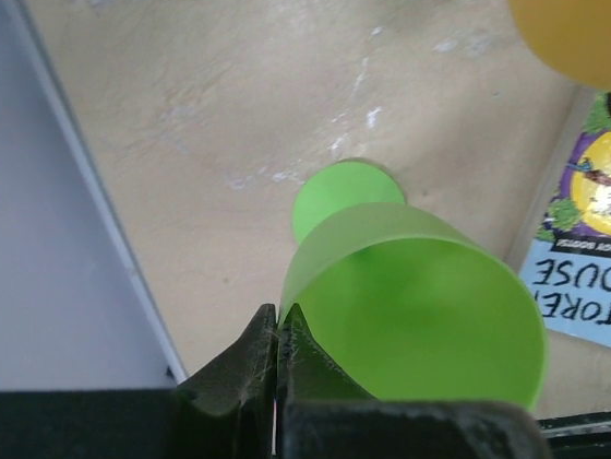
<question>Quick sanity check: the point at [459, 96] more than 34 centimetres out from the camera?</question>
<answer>No.</answer>
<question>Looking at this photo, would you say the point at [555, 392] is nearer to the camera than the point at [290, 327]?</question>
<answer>No.</answer>
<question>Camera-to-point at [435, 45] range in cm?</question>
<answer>I'd say 26 centimetres.</answer>
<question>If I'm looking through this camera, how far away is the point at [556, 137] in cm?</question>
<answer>It's 25 centimetres away.</answer>
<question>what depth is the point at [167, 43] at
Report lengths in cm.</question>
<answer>I'd estimate 30 centimetres.</answer>
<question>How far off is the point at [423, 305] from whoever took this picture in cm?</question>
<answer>Depth: 18 centimetres.</answer>
